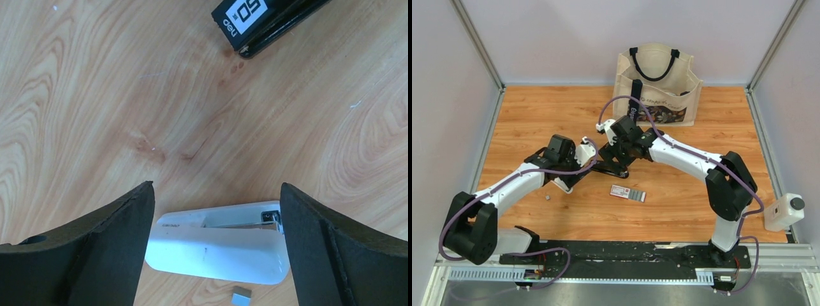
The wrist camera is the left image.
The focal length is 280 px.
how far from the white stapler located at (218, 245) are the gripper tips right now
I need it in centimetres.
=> 3.9
